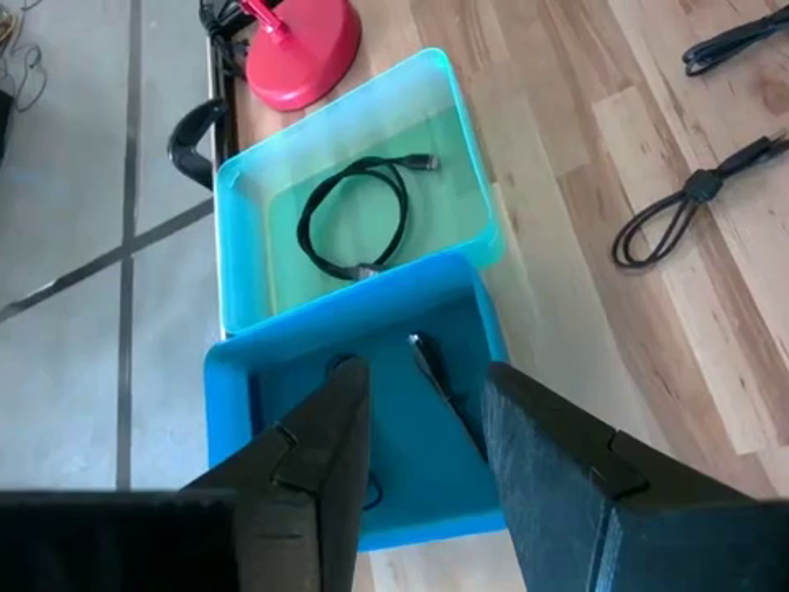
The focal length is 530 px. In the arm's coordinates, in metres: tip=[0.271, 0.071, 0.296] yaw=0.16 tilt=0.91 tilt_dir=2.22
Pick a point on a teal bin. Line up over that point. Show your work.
Teal bin: at (400, 117)
Going straight down, the gripper lands at: (643, 491)
Gap right in the image ≈ -0.147 m
Gap up in the image ≈ 0.341 m
Image right, in the arm's axes = (cos(yaw), sin(yaw)) = (cos(0.16), sin(0.16)) = (0.987, 0.159)
Image up, in the arm's axes = (-sin(yaw), cos(yaw)) = (-0.159, 0.987)
Move = gap right · image right + gap up · image up = -0.147 · (0.987, 0.159) + 0.341 · (-0.159, 0.987) = (-0.199, 0.313) m
New position = tip + move = (0.271, 0.071) + (-0.199, 0.313) = (0.072, 0.384) m
Distance to move = √((-0.199)² + 0.313²) = 0.371 m
Lined up to begin with (within 0.02 m)? 0.371 ≥ 0.02, so no
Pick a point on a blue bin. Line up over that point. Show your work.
Blue bin: at (428, 298)
Going straight down, the gripper lands at: (643, 491)
Gap right in the image ≈ -0.130 m
Gap up in the image ≈ 0.153 m
Image right, in the arm's axes = (cos(yaw), sin(yaw)) = (cos(0.16), sin(0.16)) = (0.987, 0.159)
Image up, in the arm's axes = (-sin(yaw), cos(yaw)) = (-0.159, 0.987)
Move = gap right · image right + gap up · image up = -0.130 · (0.987, 0.159) + 0.153 · (-0.159, 0.987) = (-0.153, 0.130) m
New position = tip + move = (0.271, 0.071) + (-0.153, 0.130) = (0.118, 0.201) m
Distance to move = √((-0.153)² + 0.130²) = 0.201 m
Lined up to begin with (within 0.02 m)? 0.201 ≥ 0.02, so no
